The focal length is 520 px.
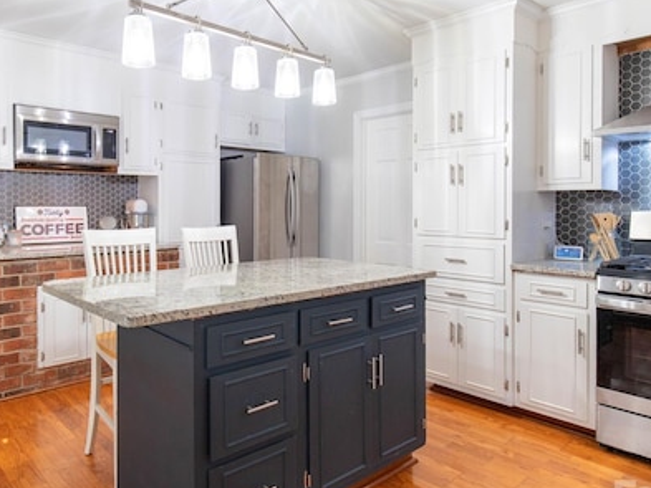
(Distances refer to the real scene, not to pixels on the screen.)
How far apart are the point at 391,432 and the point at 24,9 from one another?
3002 millimetres

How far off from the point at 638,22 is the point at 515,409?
7.26 feet

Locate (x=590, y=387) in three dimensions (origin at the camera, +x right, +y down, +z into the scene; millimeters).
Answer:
(1325, 729, 2879)

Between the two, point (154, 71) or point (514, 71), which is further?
point (154, 71)

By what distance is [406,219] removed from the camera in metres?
4.39

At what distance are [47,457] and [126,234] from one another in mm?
1142

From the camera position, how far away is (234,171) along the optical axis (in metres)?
4.56

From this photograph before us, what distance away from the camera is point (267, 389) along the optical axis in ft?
5.73

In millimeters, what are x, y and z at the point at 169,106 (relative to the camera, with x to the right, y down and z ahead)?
(-1274, -1122, 4038)

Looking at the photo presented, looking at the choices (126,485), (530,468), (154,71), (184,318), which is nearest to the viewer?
(184,318)

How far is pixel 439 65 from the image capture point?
3.35 meters

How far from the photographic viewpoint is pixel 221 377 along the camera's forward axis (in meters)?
1.60

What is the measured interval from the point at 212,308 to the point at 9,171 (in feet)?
9.20

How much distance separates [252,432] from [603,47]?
2.81 meters

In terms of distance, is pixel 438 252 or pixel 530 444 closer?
pixel 530 444

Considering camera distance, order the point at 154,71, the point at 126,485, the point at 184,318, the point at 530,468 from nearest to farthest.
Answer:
1. the point at 184,318
2. the point at 126,485
3. the point at 530,468
4. the point at 154,71

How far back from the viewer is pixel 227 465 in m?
1.64

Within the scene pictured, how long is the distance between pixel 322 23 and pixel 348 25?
19 cm

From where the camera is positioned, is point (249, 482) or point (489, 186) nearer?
point (249, 482)

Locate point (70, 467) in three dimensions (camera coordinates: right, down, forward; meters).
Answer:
(-1.19, 1.04, 2.29)

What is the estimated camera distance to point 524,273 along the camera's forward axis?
306cm

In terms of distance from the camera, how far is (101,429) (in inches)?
106

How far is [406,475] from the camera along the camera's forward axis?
7.98 feet
